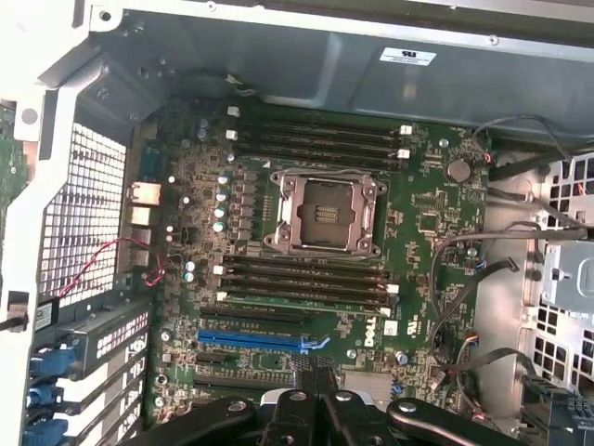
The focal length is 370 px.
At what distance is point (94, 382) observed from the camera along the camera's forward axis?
9.11 inches

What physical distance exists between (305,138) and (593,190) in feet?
0.791

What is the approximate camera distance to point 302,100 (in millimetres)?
316

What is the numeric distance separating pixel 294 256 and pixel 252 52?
16.8 cm

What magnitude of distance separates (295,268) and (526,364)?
0.741ft

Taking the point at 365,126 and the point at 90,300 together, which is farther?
the point at 365,126

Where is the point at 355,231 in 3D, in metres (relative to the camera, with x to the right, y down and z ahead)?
(0.052, 0.004, 0.322)

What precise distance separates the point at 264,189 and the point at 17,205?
187 mm

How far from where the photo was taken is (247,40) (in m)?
0.220

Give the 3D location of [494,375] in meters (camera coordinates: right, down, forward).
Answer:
(0.187, 0.140, 0.341)

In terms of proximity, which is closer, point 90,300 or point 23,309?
point 23,309

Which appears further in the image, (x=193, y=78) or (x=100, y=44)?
(x=193, y=78)

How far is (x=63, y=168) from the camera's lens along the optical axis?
189 millimetres

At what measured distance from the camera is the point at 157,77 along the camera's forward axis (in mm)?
259

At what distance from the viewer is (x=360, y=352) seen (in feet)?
1.077

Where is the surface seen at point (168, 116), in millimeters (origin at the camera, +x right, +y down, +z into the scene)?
(-114, -99, 325)

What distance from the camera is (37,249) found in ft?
0.567

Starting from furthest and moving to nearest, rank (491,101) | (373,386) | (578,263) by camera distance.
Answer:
(373,386) > (491,101) > (578,263)

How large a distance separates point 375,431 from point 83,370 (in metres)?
0.198

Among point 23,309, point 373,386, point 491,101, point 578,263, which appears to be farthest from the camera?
point 373,386

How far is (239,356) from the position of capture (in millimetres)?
327

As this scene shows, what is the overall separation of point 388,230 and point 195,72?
206 mm

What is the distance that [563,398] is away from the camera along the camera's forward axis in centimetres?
25.3
